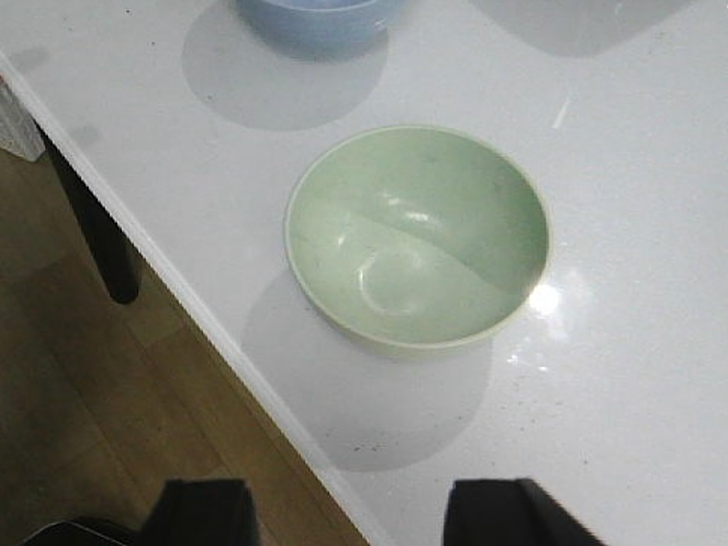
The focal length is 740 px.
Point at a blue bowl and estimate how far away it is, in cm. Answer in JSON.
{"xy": [303, 23], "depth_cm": 45.2}
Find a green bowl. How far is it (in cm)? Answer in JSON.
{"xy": [417, 233], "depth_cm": 41.8}
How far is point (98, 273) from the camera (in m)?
1.340
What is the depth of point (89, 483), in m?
1.174
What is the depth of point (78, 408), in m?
1.228
